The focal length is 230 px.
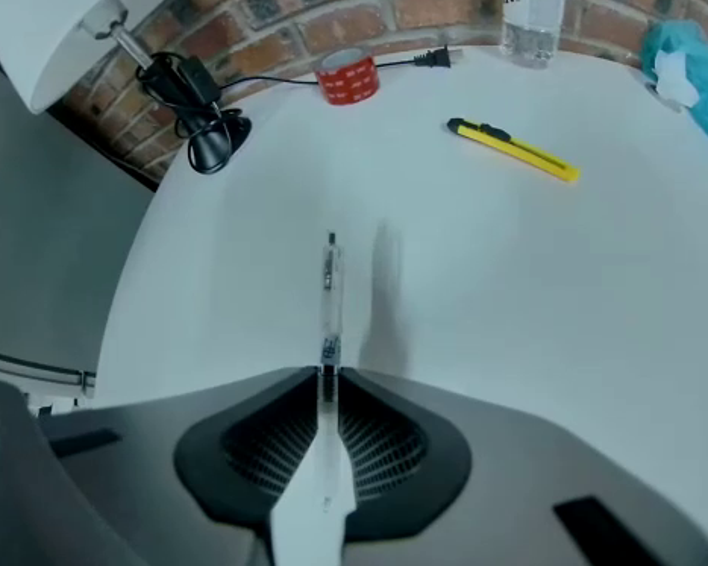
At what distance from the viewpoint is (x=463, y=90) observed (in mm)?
163

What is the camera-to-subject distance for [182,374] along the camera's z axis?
6.37 inches

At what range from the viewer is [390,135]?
169 millimetres

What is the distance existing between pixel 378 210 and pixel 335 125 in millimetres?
114

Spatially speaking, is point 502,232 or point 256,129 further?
point 256,129

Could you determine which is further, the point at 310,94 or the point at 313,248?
the point at 310,94

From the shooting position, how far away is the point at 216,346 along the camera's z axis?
16.0 cm

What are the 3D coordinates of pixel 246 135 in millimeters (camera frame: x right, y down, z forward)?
(-131, -180, 229)

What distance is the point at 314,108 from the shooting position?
8.23 inches

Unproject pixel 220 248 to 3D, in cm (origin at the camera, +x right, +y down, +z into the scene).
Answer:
(-12.2, -3.0, 18.7)

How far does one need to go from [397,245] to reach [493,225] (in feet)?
0.201

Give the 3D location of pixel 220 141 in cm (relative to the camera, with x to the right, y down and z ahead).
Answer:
(-15.7, -16.5, 21.3)

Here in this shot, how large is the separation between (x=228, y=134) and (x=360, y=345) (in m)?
0.270

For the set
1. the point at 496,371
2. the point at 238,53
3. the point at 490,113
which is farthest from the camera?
the point at 238,53

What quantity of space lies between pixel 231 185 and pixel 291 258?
12.8 centimetres

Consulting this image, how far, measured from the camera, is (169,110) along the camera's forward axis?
0.282 m

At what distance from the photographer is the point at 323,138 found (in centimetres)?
18.9

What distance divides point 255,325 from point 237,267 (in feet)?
0.175

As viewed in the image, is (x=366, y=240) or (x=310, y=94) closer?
(x=366, y=240)

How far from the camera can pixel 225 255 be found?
182mm

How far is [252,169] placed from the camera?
206 mm

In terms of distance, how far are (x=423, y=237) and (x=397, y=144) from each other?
8.6cm

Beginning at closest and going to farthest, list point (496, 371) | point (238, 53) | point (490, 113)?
point (496, 371) < point (490, 113) < point (238, 53)
